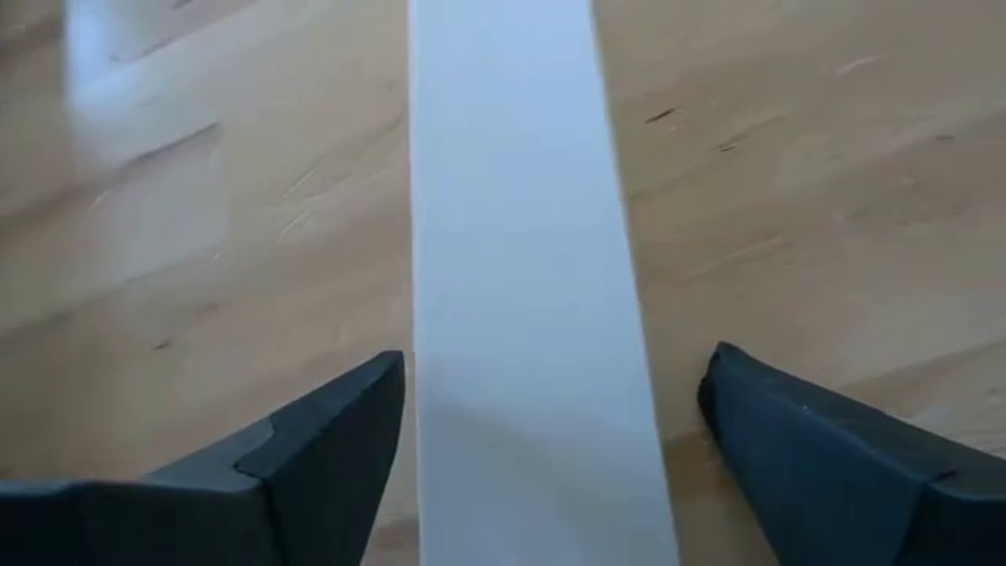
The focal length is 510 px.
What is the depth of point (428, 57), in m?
0.126
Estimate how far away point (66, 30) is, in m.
0.186
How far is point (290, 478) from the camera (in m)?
0.062
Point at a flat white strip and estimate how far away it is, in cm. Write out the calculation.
Pixel: (527, 283)
Opposite edges: (413, 286), (633, 280)
Apparent size = √((633 - 413)² + (286 - 280)²) = 220 px
Actual size ≈ 4.6 cm
Depth = focal length × actual size / apparent size = 510 × 4.6 / 220 = 10.7 cm
